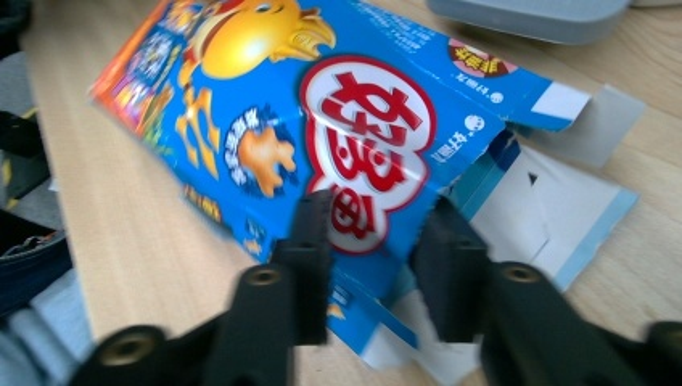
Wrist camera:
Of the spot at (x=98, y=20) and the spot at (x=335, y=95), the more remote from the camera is the spot at (x=98, y=20).
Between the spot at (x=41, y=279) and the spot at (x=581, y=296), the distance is 34.1 cm.
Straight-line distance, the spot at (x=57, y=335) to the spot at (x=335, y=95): 25.3 cm.
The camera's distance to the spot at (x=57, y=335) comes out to 22.6 cm.
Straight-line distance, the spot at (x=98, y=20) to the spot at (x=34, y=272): 19.0 cm.
